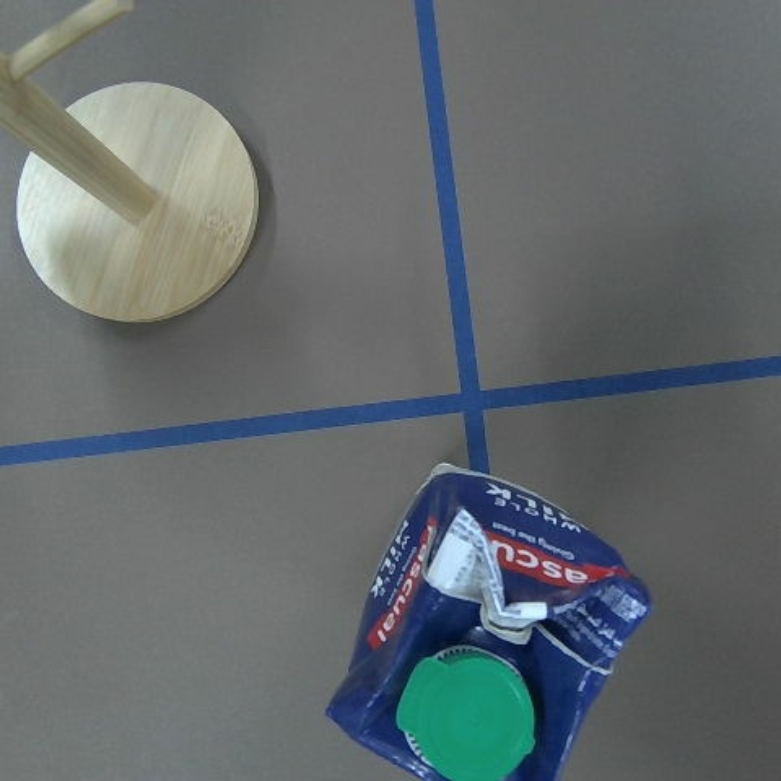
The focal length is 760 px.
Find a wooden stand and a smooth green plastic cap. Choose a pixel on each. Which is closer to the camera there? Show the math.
Wooden stand: pixel (140, 183), depth ≈ 37.8 cm
Smooth green plastic cap: pixel (466, 708), depth ≈ 19.1 cm
Depths: 19.1 < 37.8
Closer to the camera: smooth green plastic cap
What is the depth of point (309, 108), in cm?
40.8
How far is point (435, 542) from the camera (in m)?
0.203
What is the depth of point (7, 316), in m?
0.408
